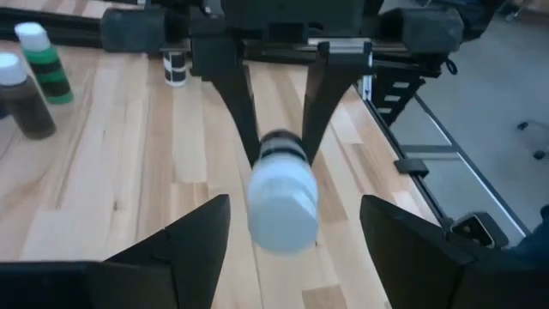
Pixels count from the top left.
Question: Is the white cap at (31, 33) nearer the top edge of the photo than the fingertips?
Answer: yes

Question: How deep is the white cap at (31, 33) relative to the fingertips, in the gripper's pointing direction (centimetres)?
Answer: 25.1

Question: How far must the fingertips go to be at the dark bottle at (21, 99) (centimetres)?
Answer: 35.5

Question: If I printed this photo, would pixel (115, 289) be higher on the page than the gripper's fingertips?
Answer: no

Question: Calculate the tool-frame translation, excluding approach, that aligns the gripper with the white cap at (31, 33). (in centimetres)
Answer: left 29.6 and up 8.1

